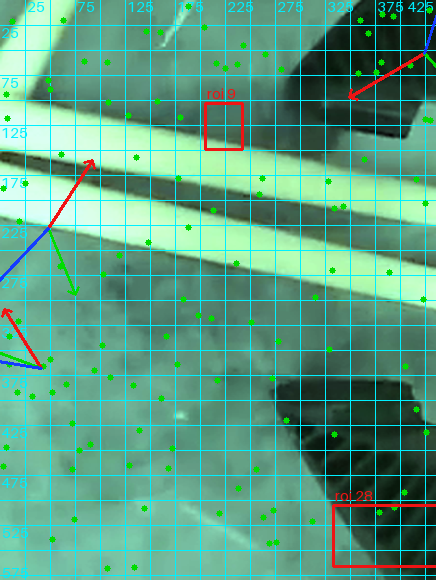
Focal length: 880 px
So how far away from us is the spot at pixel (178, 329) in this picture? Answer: Estimated at 12.0 cm.
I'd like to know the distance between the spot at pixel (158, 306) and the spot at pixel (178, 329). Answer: ~0.4 cm
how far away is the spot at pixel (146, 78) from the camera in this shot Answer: Maybe 11.8 cm.
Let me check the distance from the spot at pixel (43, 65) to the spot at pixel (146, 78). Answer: Roughly 1.5 cm.
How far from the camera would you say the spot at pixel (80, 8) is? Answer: That's 11.3 cm.
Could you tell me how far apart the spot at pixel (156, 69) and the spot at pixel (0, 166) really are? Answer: My estimate is 2.7 cm.
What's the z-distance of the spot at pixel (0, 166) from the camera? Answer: Roughly 10.4 cm from the viewpoint.
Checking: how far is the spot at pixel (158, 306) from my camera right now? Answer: Roughly 11.9 cm from the viewpoint.
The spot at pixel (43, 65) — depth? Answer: Depth: 11.0 cm.
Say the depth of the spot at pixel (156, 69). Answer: Roughly 11.8 cm.
